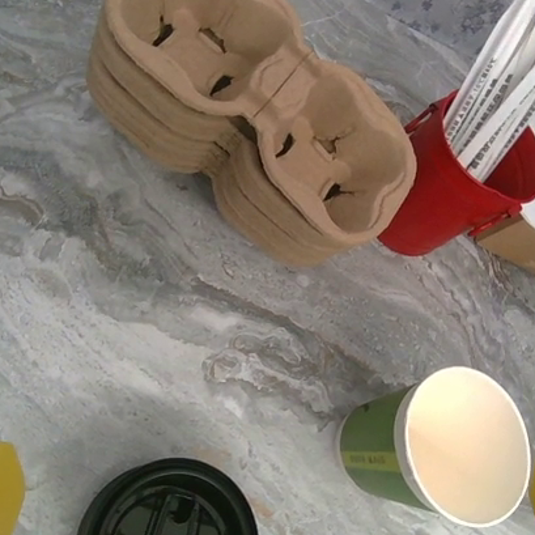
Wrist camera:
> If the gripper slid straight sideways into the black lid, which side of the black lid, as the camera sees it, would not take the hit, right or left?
Left.
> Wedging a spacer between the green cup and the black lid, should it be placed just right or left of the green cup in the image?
Left.
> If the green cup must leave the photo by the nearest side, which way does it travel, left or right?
Right.
